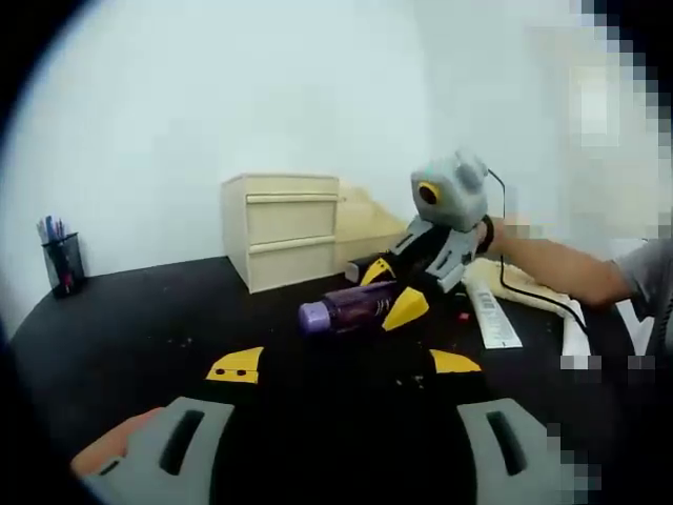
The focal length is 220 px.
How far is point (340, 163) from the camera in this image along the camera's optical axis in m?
0.553

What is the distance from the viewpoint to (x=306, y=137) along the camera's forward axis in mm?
477

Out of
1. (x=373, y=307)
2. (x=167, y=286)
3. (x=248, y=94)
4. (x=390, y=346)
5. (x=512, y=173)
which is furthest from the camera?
(x=512, y=173)

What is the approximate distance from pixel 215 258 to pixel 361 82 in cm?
62.0

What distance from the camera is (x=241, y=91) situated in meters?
0.350

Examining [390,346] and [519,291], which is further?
[519,291]

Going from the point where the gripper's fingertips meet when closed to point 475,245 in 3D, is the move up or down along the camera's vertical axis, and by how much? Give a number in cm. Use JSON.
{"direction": "up", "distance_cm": 5.8}

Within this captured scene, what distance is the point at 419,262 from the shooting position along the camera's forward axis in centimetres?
24.9

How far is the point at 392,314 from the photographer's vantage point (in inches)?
7.69

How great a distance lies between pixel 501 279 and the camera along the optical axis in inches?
10.52

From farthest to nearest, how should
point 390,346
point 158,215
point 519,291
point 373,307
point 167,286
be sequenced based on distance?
1. point 158,215
2. point 167,286
3. point 519,291
4. point 373,307
5. point 390,346

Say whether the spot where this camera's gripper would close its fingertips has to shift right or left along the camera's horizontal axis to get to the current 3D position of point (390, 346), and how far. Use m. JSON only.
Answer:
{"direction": "right", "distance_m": 0.045}

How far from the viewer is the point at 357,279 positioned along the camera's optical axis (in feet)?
1.011

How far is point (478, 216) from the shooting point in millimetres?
196

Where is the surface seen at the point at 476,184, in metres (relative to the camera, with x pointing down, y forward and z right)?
(-0.066, 0.179, 0.131)

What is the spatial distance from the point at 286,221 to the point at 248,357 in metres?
0.204

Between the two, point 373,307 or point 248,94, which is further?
point 248,94

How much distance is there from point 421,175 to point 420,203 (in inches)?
1.44

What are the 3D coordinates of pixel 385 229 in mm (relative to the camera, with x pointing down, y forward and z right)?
(-51, 485, 98)

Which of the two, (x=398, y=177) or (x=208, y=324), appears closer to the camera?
(x=208, y=324)

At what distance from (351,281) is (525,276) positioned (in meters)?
0.284

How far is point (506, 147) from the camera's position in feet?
1.735

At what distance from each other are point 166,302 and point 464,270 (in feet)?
1.132

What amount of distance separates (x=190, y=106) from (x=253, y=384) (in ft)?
1.598

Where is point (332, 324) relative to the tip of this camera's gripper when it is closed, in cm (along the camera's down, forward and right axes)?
(0.9, 5.4, -0.4)

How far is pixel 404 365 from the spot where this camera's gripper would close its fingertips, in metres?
0.067

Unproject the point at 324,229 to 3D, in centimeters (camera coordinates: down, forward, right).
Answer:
(-3.2, 31.2, -2.3)
